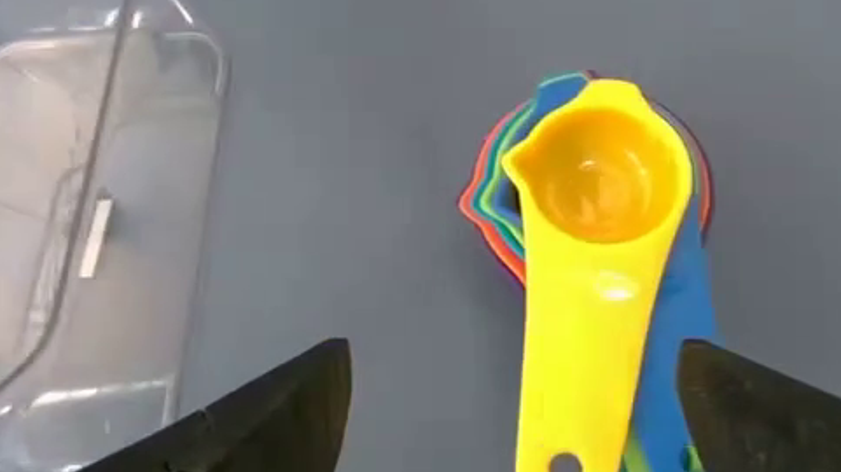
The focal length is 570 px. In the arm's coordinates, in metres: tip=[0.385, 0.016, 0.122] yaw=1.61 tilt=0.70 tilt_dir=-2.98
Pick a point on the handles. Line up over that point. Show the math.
Handles: pixel (600, 416)
Going straight down, the gripper lands at: (522, 403)
Error right in the image ≈ 0.024 m
Error up in the image ≈ -0.005 m
Image right, in the arm's axes = (cos(yaw), sin(yaw)) = (cos(1.61), sin(1.61)) = (-0.039, 0.999)
Image up, in the arm's axes = (-sin(yaw), cos(yaw)) = (-0.999, -0.039)
Move = error right * image right + error up * image up = 0.024 * (-0.039, 0.999) + (-0.005) * (-0.999, -0.039) = (0.004, 0.024) m
Target = tip + move = (0.385, 0.016) + (0.004, 0.024) = (0.389, 0.040) m
Length of the move = sqrt(0.004^2 + 0.024^2) = 0.024 m
Lined up before moving (within 0.02 m)? 0.024 >= 0.02, so no
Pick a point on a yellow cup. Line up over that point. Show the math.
Yellow cup: pixel (598, 186)
Going straight down, the gripper lands at: (522, 403)
Error right in the image ≈ 0.030 m
Error up in the image ≈ 0.075 m
Image right, in the arm's axes = (cos(yaw), sin(yaw)) = (cos(1.61), sin(1.61)) = (-0.039, 0.999)
Image up, in the arm's axes = (-sin(yaw), cos(yaw)) = (-0.999, -0.039)
Move = error right * image right + error up * image up = 0.030 * (-0.039, 0.999) + 0.075 * (-0.999, -0.039) = (-0.076, 0.027) m
Target = tip + move = (0.385, 0.016) + (-0.076, 0.027) = (0.309, 0.043) m
Length of the move = sqrt((-0.076)^2 + 0.027^2) = 0.081 m
Lined up before moving (within 0.02 m)? 0.081 >= 0.02, so no
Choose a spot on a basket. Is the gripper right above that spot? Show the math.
Basket: pixel (60, 242)
Going straight down, the gripper lands at: (522, 403)
Error right in the image ≈ -0.221 m
Error up in the image ≈ 0.084 m
Image right, in the arm's axes = (cos(yaw), sin(yaw)) = (cos(1.61), sin(1.61)) = (-0.039, 0.999)
Image up, in the arm's axes = (-sin(yaw), cos(yaw)) = (-0.999, -0.039)
Move = error right * image right + error up * image up = -0.221 * (-0.039, 0.999) + 0.084 * (-0.999, -0.039) = (-0.075, -0.224) m
Target = tip + move = (0.385, 0.016) + (-0.075, -0.224) = (0.310, -0.208) m
Length of the move = sqrt((-0.075)^2 + (-0.224)^2) = 0.236 m
Lined up (within 0.02 m)? 0.236 >= 0.02, so no
